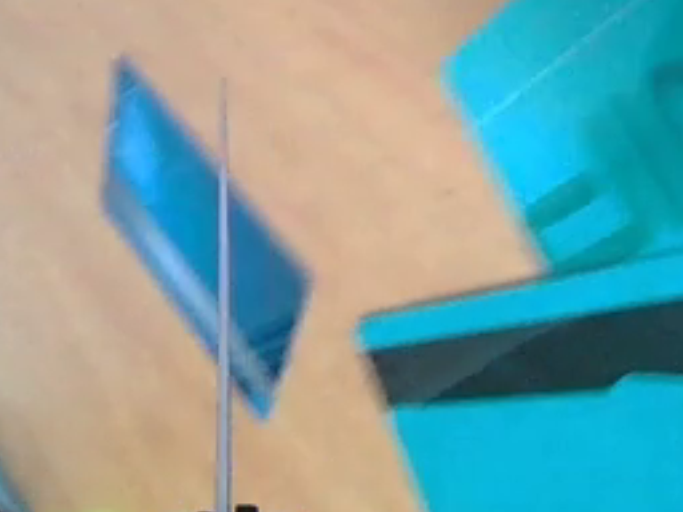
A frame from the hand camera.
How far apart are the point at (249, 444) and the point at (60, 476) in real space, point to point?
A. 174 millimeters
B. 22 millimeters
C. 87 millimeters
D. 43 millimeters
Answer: A. 174 millimeters
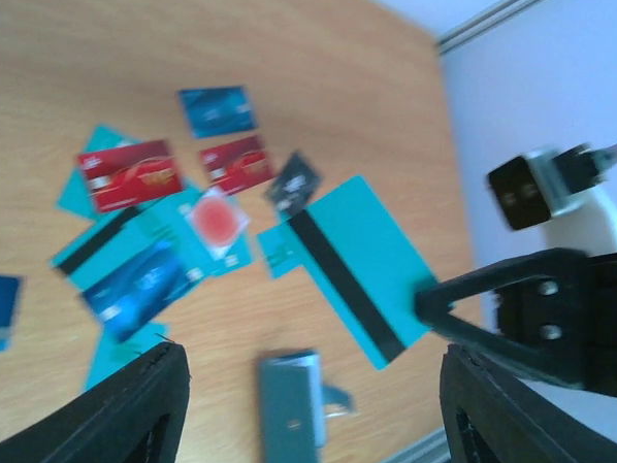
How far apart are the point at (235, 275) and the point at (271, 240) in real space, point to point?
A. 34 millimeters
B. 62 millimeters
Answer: B. 62 millimeters
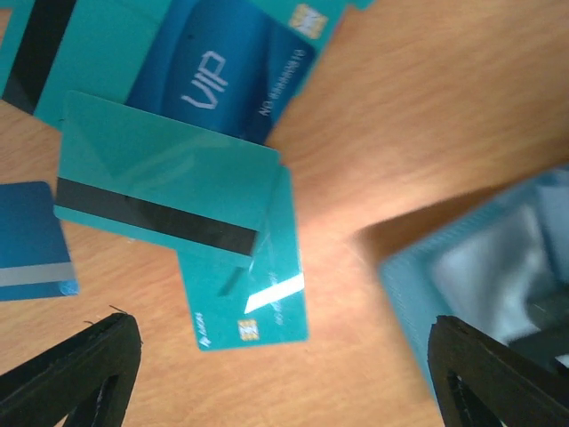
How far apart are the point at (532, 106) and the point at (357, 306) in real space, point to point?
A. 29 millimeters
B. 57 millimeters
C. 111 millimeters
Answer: C. 111 millimeters
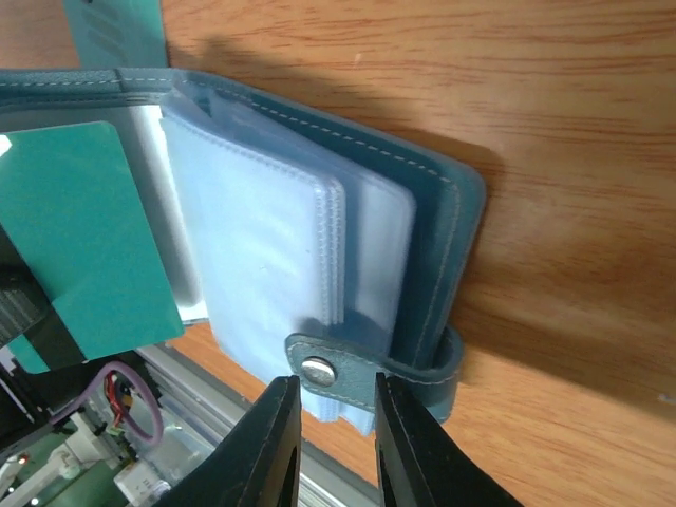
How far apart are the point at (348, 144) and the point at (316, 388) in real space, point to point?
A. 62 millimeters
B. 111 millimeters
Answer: A. 62 millimeters
